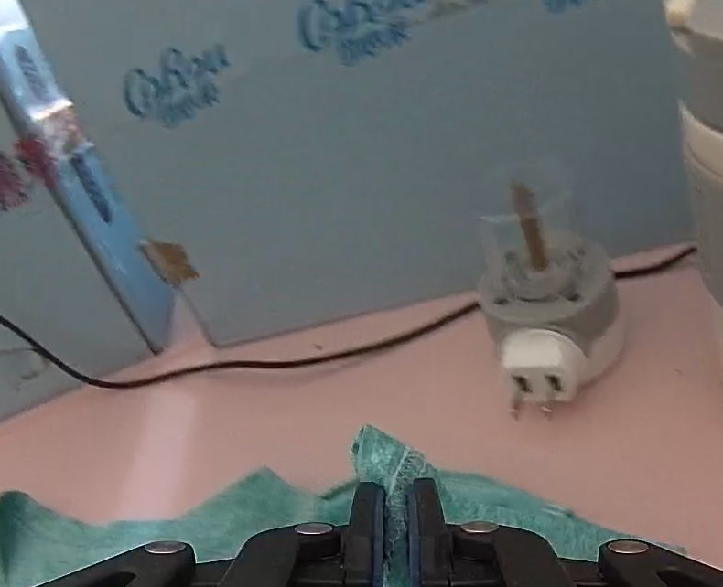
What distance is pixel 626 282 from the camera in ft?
1.01

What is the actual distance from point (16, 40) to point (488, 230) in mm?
268

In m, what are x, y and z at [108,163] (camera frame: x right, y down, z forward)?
(-0.124, -0.065, 0.317)

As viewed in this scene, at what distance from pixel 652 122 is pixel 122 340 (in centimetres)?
31.0

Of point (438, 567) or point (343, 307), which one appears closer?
point (438, 567)

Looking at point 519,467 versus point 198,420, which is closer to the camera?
point 519,467

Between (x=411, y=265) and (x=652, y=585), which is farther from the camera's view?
(x=411, y=265)

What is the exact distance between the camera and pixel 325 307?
35.8cm

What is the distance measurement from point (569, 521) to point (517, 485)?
32 mm

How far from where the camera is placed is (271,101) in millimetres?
293

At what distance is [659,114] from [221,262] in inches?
8.80

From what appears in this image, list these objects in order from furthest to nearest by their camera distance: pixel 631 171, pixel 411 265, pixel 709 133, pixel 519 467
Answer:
pixel 411 265, pixel 631 171, pixel 519 467, pixel 709 133

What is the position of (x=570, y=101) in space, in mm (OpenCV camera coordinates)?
(89, -84, 277)

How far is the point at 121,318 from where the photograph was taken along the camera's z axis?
382 mm

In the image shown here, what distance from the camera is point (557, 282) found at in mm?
256

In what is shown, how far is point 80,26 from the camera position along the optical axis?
0.28 m

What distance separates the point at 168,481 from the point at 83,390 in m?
0.12

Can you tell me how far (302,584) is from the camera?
0.09 m

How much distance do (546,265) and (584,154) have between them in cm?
6.5

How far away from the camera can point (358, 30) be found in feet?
0.89

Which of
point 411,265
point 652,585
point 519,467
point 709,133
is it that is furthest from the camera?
point 411,265

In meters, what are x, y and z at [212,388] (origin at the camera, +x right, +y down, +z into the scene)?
(-0.080, 0.050, 0.358)

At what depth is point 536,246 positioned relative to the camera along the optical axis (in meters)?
0.26
